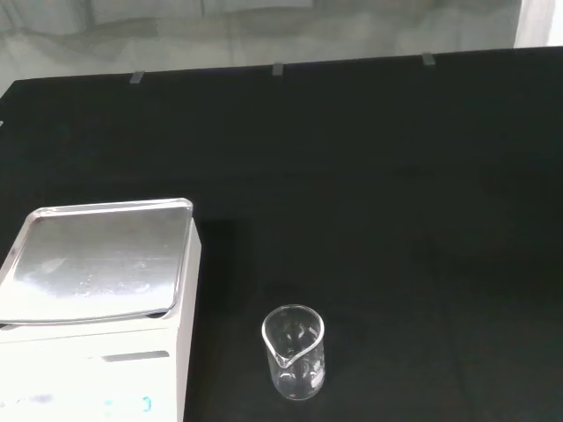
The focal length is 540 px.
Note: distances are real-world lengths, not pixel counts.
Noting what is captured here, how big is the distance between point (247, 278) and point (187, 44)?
598 millimetres

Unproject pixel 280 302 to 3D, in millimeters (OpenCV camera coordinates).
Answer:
(-4, 98, 574)

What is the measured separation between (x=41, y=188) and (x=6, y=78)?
0.48 meters

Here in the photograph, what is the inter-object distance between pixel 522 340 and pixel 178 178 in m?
0.47

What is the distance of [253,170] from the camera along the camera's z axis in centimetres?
74.9

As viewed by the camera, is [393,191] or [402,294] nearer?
[402,294]

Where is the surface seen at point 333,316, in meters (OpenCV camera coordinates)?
(0.052, 0.108, 0.556)

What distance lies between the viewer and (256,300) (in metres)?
0.58

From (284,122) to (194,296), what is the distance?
358 millimetres

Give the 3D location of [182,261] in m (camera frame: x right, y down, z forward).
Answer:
(-0.101, 0.050, 0.535)

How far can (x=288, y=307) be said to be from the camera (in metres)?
0.48

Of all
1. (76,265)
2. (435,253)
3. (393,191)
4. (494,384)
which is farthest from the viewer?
(393,191)

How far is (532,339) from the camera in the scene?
51.9 cm

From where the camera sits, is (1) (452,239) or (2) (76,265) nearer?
(2) (76,265)

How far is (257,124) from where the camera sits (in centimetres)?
83.4

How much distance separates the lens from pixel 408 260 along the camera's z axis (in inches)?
23.80

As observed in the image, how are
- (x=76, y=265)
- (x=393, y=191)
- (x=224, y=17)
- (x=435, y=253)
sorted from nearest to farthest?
(x=76, y=265) < (x=435, y=253) < (x=393, y=191) < (x=224, y=17)

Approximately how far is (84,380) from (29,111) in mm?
603

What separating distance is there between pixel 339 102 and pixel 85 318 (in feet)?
1.76

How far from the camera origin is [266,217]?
67.5cm

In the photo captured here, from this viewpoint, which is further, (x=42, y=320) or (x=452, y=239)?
(x=452, y=239)

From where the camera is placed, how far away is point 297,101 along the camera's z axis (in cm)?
87.6

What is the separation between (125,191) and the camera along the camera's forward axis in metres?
0.74
